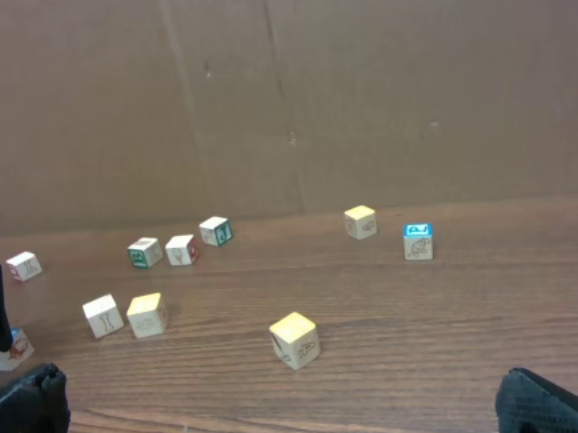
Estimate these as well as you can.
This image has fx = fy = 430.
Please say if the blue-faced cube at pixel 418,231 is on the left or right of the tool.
In this image, the blue-faced cube at pixel 418,231 sits on the gripper's right.
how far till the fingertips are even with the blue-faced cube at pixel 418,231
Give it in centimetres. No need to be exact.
Along where the gripper points, the separation between its tips and the blue-faced cube at pixel 418,231 is 36 cm.
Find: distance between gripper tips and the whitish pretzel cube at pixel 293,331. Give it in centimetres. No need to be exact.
Measured from the fingertips, the whitish pretzel cube at pixel 293,331 is 27 cm away.
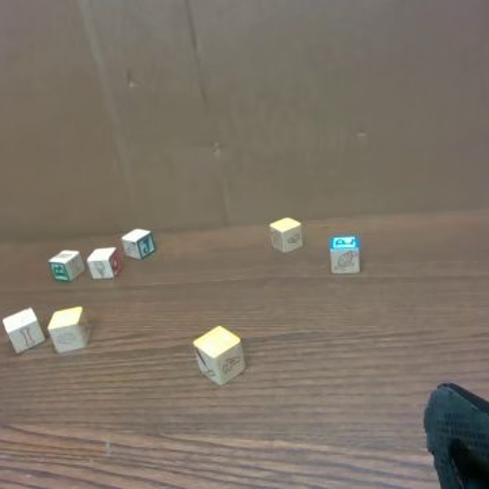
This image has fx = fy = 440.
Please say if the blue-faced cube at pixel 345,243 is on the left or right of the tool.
In this image, the blue-faced cube at pixel 345,243 sits on the gripper's right.
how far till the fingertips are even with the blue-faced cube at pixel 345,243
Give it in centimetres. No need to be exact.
Along where the gripper points, the separation between its tips and the blue-faced cube at pixel 345,243 is 35 cm.
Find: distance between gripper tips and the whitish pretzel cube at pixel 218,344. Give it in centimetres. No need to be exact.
Measured from the fingertips, the whitish pretzel cube at pixel 218,344 is 27 cm away.
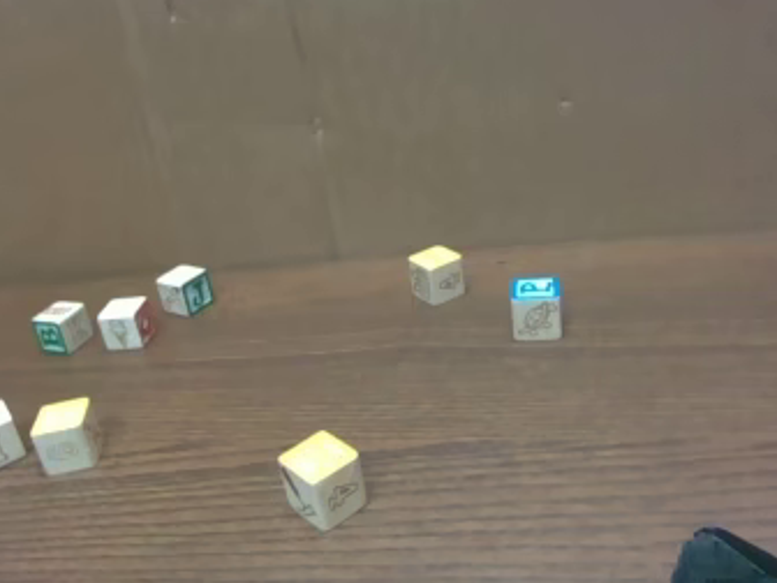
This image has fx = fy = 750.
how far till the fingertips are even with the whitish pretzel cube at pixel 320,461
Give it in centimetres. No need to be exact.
Along where the gripper points, the separation between its tips and the whitish pretzel cube at pixel 320,461 is 22 cm.
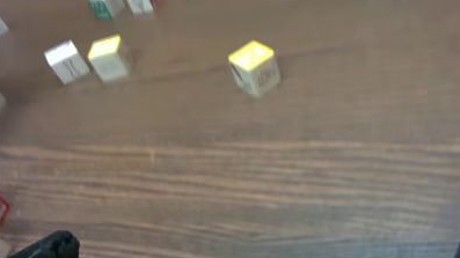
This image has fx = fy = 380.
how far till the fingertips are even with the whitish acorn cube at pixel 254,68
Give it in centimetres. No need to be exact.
Along where the gripper points, the separation between its tips and the whitish acorn cube at pixel 254,68 is 22 cm.
